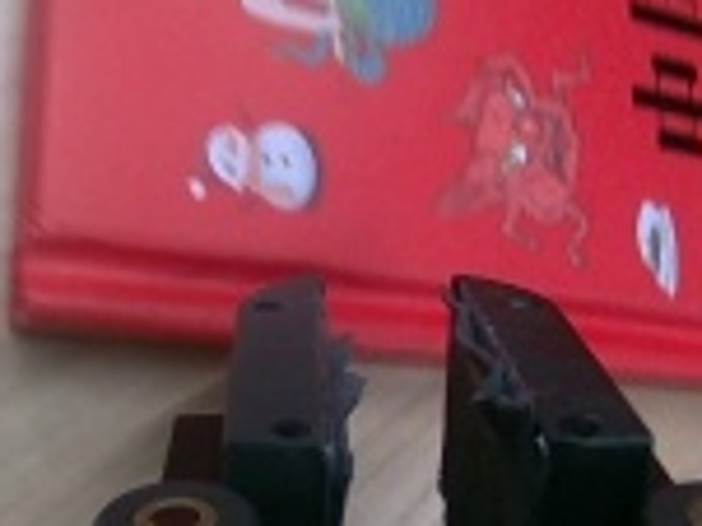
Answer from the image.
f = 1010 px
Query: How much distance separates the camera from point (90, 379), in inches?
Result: approx. 4.3 inches
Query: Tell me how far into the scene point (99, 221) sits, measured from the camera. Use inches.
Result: approx. 4.1 inches
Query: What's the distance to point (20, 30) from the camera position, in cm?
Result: approx. 11.6 centimetres
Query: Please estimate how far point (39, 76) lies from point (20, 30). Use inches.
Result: approx. 0.5 inches
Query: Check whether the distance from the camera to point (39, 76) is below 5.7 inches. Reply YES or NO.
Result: YES
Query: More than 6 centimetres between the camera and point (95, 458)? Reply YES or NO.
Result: YES
